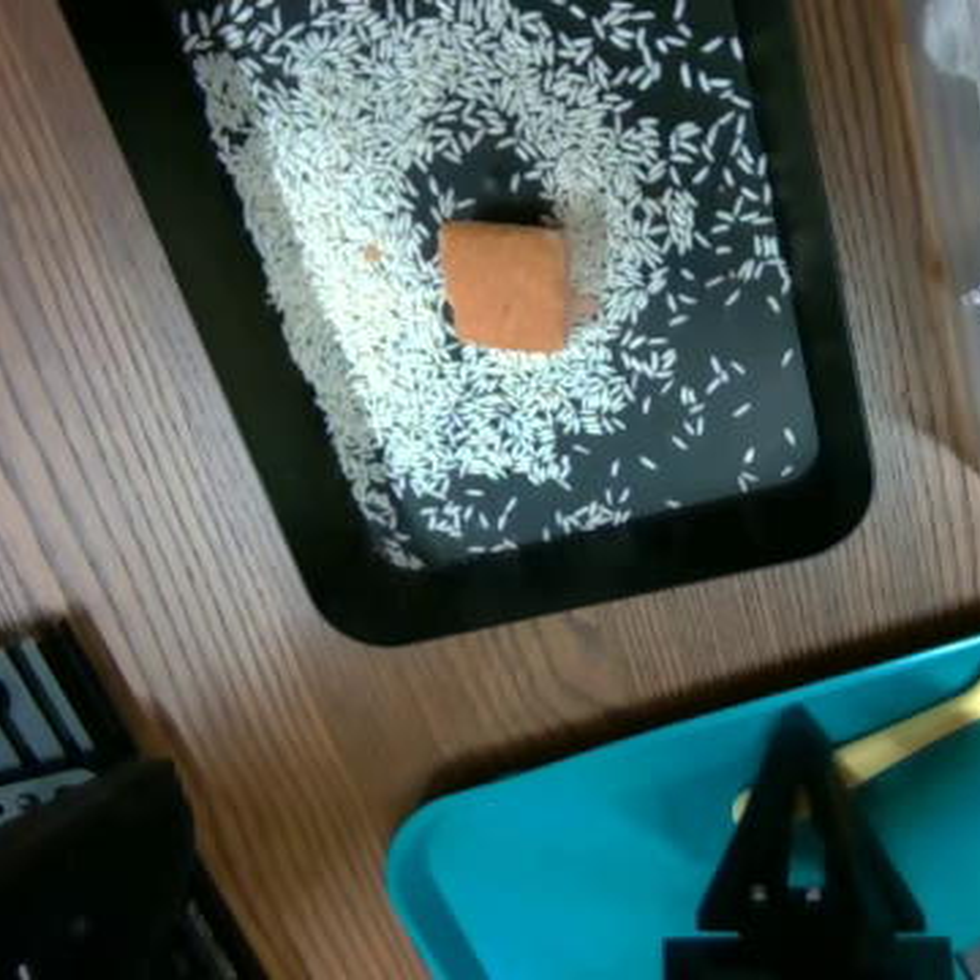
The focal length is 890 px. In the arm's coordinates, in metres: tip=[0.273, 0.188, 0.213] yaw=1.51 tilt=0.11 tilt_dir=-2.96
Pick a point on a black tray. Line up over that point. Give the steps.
Black tray: pixel (725, 534)
Where the gripper would land: (626, 375)
Gap right in the image ≈ 0.035 m
Gap up in the image ≈ -0.054 m
Image right, in the arm's axes = (cos(yaw), sin(yaw)) = (cos(1.51), sin(1.51)) = (0.061, 0.998)
Image up, in the arm's axes = (-sin(yaw), cos(yaw)) = (-0.998, 0.061)
Move = gap right × image right + gap up × image up = 0.035 × (0.061, 0.998) + (-0.054) × (-0.998, 0.061) = (0.056, 0.032) m
New position = tip + move = (0.273, 0.188) + (0.056, 0.032) = (0.329, 0.220) m
Length of the move = √(0.056² + 0.032²) = 0.064 m
Already lined up (within 0.02 m)? 0.064 ≥ 0.02, so no
